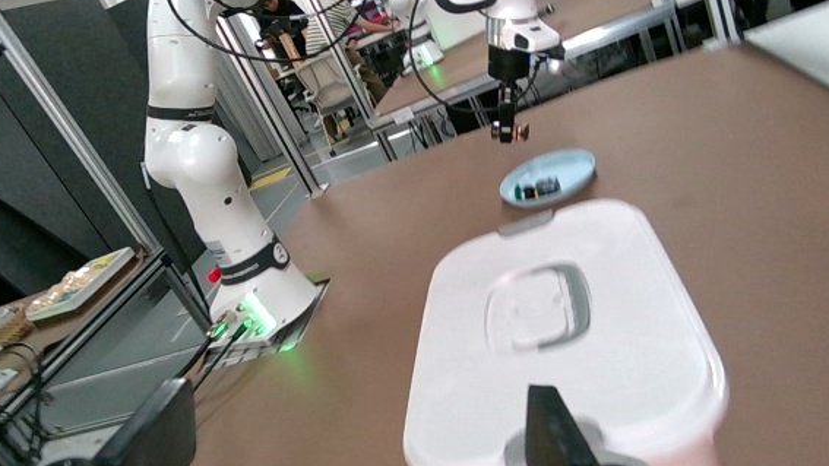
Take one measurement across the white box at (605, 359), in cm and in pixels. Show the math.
Actual span ≈ 23.1 cm
Edge pixels: (410, 393), (711, 341)
Apparent span = √((711 - 410)² + (393 - 341)²) = 305 px
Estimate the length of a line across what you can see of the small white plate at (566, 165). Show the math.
Actual span ≈ 17.9 cm
Edge pixels: (500, 195), (595, 164)
Apparent span = √((595 - 500)² + (195 - 164)²) = 100 px
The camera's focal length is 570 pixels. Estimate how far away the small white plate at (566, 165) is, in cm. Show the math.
Depth = focal length × actual span / apparent span = 570 × 17.9 / 100 = 102.0 cm
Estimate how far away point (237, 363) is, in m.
0.97
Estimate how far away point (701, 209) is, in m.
0.79
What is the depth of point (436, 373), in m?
0.48
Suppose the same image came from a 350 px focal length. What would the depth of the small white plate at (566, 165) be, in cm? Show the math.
Depth = focal length × actual span / apparent span = 350 × 17.9 / 100 = 62.6 cm
